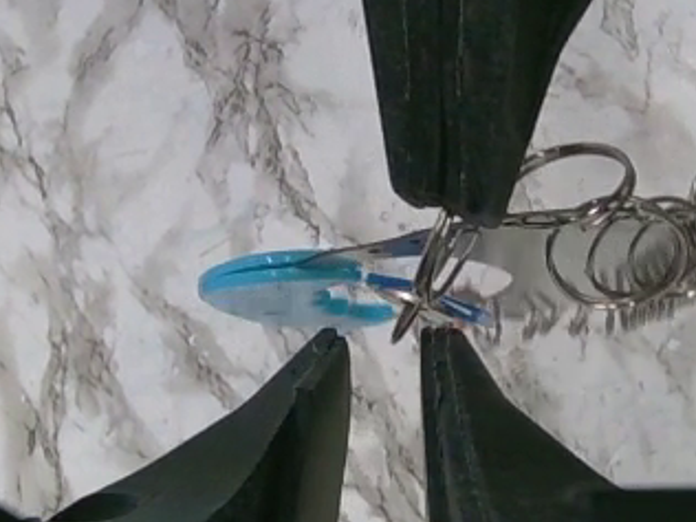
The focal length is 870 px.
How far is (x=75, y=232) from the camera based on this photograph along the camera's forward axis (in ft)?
1.743

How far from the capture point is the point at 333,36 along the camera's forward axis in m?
0.516

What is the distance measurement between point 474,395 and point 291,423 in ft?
0.078

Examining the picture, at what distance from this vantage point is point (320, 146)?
50.2 cm

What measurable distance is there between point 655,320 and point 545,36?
34.6 cm

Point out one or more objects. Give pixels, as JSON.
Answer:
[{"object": "light-blue strap", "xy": [291, 283]}, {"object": "keyring", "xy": [639, 232]}]

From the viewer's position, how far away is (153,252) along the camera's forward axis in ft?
1.690

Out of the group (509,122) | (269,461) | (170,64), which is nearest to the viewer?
(269,461)

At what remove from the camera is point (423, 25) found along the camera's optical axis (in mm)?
105

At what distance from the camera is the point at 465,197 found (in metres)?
0.116

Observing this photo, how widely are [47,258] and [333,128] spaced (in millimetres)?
189

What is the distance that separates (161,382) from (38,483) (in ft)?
0.294

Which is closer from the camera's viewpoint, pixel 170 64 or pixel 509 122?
pixel 509 122

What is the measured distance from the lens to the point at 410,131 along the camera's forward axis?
11.3cm

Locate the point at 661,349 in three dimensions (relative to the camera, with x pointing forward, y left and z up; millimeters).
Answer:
(429, -160, -45)

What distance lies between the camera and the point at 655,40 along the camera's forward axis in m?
0.464

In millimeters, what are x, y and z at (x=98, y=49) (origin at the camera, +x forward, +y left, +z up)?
(556, 157, 133)
